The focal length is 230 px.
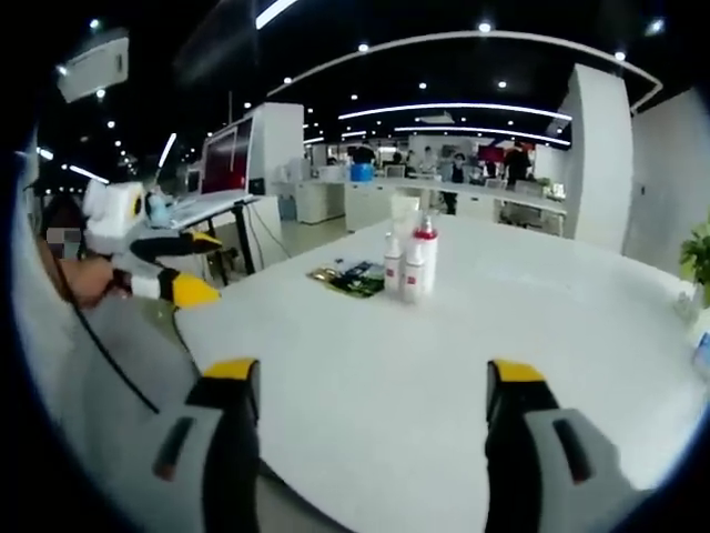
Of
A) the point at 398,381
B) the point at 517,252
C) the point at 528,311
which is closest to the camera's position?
the point at 398,381

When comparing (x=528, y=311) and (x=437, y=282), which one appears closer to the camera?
(x=528, y=311)

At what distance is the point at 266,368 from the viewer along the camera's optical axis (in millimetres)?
271

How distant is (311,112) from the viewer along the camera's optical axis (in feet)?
15.486

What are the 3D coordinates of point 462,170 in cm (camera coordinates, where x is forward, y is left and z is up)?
(383.0, -170.5, 165.0)

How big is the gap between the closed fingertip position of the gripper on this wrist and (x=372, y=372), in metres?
0.170

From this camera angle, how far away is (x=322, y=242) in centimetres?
293.3

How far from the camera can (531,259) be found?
0.593m

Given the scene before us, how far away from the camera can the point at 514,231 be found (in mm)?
871

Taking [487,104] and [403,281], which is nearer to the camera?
[403,281]

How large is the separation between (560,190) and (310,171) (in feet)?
15.340

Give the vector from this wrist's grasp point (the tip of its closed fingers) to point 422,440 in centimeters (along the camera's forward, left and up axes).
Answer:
(5.2, -4.2, -12.9)

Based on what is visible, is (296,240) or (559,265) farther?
(296,240)

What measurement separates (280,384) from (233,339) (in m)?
0.132

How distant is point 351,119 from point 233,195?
213.11 inches

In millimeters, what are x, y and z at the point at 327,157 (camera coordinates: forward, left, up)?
(4829, 943, 2318)

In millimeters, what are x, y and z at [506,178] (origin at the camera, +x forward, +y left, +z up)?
(3480, -2462, 1471)

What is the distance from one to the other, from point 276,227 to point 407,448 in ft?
6.951

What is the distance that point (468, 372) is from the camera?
10.25 inches

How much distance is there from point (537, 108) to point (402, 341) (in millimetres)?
5057

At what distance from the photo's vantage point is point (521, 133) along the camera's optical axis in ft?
13.046

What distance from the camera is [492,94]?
125.26 inches

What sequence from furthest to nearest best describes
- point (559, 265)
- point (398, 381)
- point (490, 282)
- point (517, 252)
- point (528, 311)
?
point (517, 252)
point (559, 265)
point (490, 282)
point (528, 311)
point (398, 381)

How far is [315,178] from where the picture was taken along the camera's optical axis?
149.61 inches

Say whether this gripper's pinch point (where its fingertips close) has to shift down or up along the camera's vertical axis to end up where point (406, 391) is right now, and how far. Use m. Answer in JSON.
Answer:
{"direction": "down", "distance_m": 0.102}

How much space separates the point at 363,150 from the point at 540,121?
4207 mm

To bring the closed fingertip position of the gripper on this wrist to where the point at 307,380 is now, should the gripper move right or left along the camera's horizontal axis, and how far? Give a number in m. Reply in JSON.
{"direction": "left", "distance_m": 0.090}
